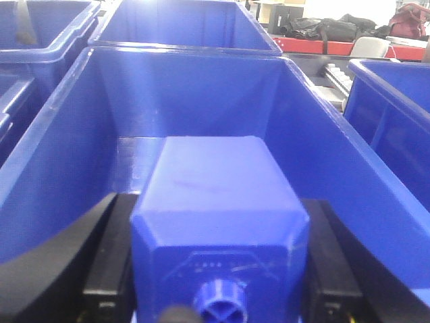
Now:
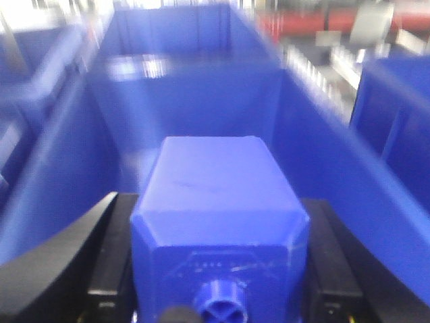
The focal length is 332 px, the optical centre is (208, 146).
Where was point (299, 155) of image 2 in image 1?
[289, 145]
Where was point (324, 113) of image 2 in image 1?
[316, 101]
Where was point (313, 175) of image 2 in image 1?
[301, 161]
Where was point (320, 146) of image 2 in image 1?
[310, 133]
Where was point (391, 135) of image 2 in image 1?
[376, 134]
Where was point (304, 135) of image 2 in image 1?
[296, 125]
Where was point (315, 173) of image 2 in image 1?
[303, 158]
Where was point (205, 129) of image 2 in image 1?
[202, 116]
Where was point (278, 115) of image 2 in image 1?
[273, 110]
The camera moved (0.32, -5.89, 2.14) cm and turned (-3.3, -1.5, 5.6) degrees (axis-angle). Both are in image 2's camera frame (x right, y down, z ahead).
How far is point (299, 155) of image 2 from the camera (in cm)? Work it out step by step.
In image 1: (289, 145)
Lens distortion: small
Without the rotation = (289, 145) rotated by (3.3, 1.5, -5.6) degrees = (297, 117)
Parallax in y = 117 - 155 = -38 px
Pixels from centre = 117 - 146 = -29 px
Depth = (focal length · move down - pixels from centre · move ahead) / parallax = (332 · (-5.89) - (-29) · 2.14) / (-38) = (-1955.48 - (-62.06)) / (-38) = -1893.42 / (-38) = 49.8 cm
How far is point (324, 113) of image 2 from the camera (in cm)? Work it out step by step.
In image 1: (316, 101)
Lens distortion: small
Without the rotation = (316, 101) rotated by (3.3, 1.5, -5.6) degrees = (321, 70)
Parallax in y = 70 - 113 = -43 px
Pixels from centre = 70 - 146 = -76 px
Depth = (focal length · move down - pixels from centre · move ahead) / parallax = (332 · (-5.89) - (-76) · 2.14) / (-43) = (-1955.48 - (-162.64)) / (-43) = -1792.84 / (-43) = 41.7 cm
